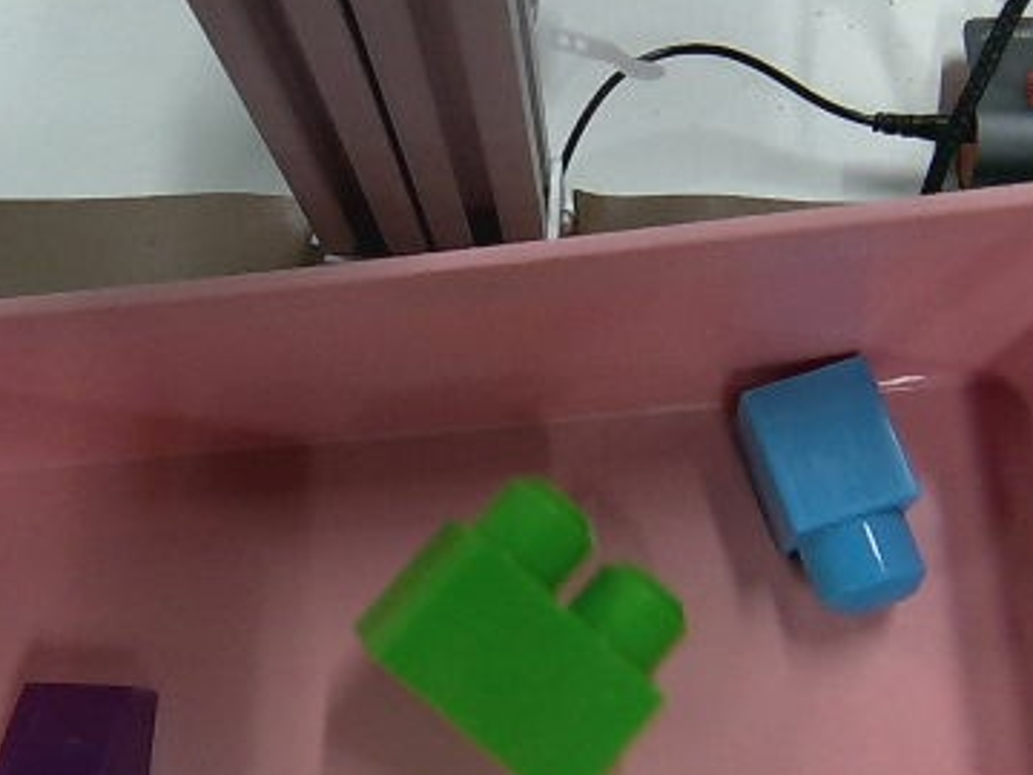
How much is the width of the small blue block at column 827, row 460?
0.035 m

Along its longest axis, how long is the small blue block at column 827, row 460?
0.059 m

camera to the small blue block at column 827, row 460 distance pls
0.322 m

